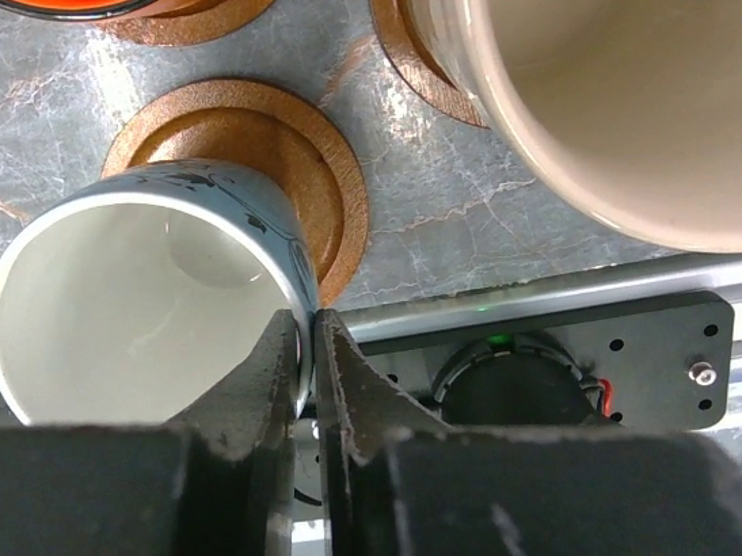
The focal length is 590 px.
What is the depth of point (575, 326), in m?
0.255
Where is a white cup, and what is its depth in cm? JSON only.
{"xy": [134, 320], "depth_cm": 18.7}
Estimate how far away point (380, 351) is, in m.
0.265
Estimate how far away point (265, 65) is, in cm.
22.3
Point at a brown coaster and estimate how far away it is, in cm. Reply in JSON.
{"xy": [284, 151], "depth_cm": 22.8}
